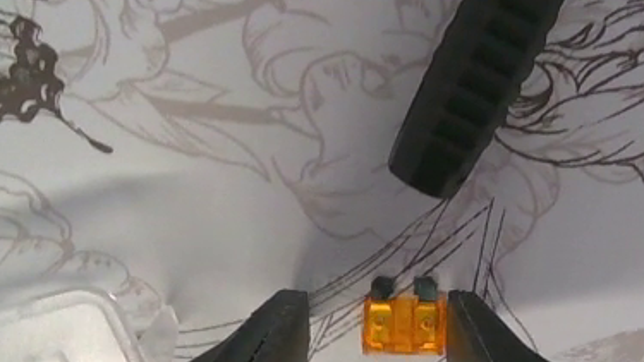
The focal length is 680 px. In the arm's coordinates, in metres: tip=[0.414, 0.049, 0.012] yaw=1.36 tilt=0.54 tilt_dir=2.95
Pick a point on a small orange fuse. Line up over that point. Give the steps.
Small orange fuse: at (406, 325)
Spot straight below the gripper: (357, 305)
Gap right in the picture ≈ 0.011 m
Gap up in the picture ≈ -0.004 m
Picture right, in the arm's axes = (cos(yaw), sin(yaw)) = (cos(1.36), sin(1.36)) = (0.209, 0.978)
Picture up, in the arm's axes = (-sin(yaw), cos(yaw)) = (-0.978, 0.209)
Move = gap right × picture right + gap up × picture up = 0.011 × (0.209, 0.978) + (-0.004) × (-0.978, 0.209) = (0.006, 0.010) m
New position = tip + move = (0.414, 0.049) + (0.006, 0.010) = (0.420, 0.059) m
Length of the move = √(0.006² + 0.010²) = 0.012 m
Lined up before moving (within 0.02 m)? 0.012 < 0.02, so yes
